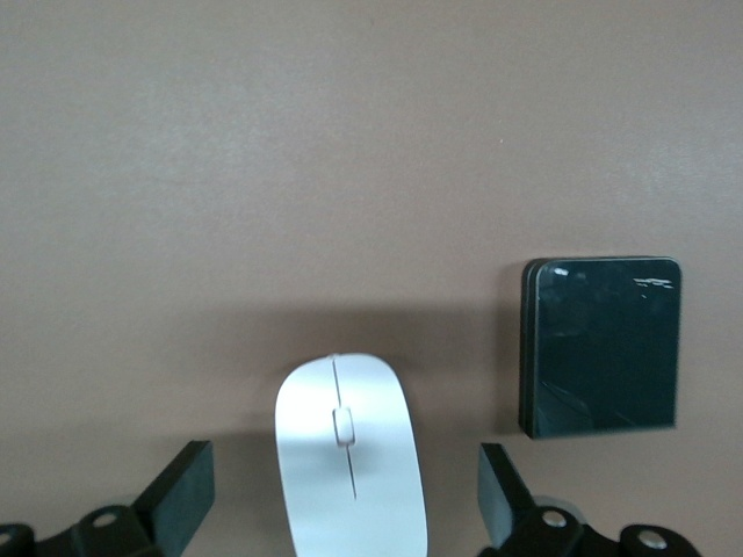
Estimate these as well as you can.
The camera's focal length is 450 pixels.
forward reach from fingertips to the white mouse ... 2.2 centimeters
